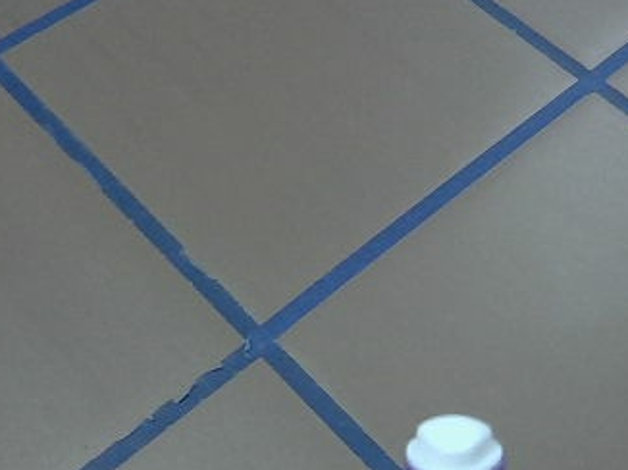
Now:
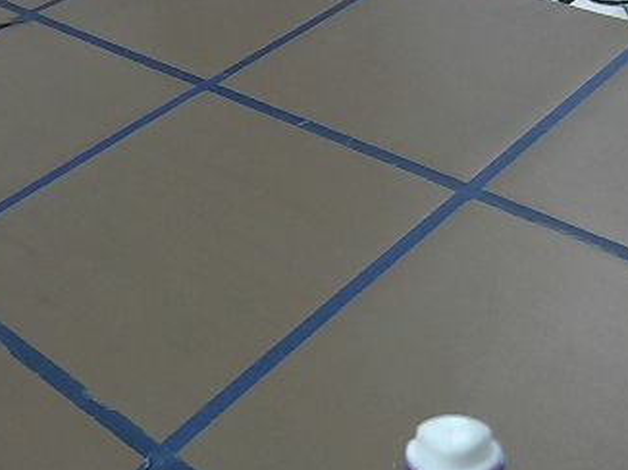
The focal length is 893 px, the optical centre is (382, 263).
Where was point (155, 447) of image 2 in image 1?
[254, 329]
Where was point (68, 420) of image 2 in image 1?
[165, 280]
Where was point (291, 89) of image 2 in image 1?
out of view
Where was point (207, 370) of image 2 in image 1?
[307, 249]
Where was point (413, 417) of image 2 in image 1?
[512, 341]
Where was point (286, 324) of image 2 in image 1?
[389, 210]
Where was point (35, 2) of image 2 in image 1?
out of view
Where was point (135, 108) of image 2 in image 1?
out of view
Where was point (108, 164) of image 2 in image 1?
out of view
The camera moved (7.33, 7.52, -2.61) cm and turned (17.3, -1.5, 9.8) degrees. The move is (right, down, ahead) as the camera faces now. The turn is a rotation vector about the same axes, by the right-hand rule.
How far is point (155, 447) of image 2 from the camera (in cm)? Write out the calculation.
Match in image 1: (254, 329)
Lens distortion: small
With the camera's turn undone = (254, 329) rotated by (-17.3, 1.5, -9.8) degrees = (307, 634)
Parallax in y = 634 - 447 = 187 px
Pixels from centre = 634 - 263 = 371 px
Depth = (focal length × move down - pixels from centre × move ahead) / parallax = (893 × 7.52 - 371 × (-2.61)) / 187 = (6715.36 - (-968.31)) / 187 = 7683.67 / 187 = 41.1 cm
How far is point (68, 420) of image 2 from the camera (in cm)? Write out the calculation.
Match in image 1: (165, 280)
Lens distortion: small
With the camera's turn undone = (165, 280) rotated by (-17.3, 1.5, -9.8) degrees = (208, 595)
Parallax in y = 595 - 420 = 175 px
Pixels from centre = 595 - 263 = 332 px
Depth = (focal length × move down - pixels from centre × move ahead) / parallax = (893 × 7.52 - 332 × (-2.61)) / 175 = (6715.36 - (-866.52)) / 175 = 7581.88 / 175 = 43.3 cm
